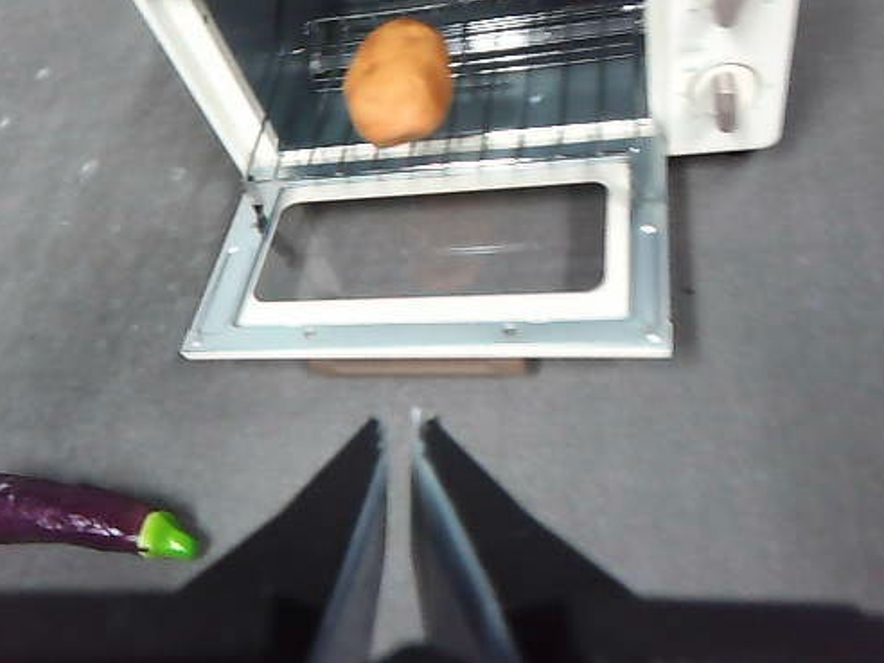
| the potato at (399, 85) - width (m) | 0.062 |
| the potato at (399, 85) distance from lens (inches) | 18.4 |
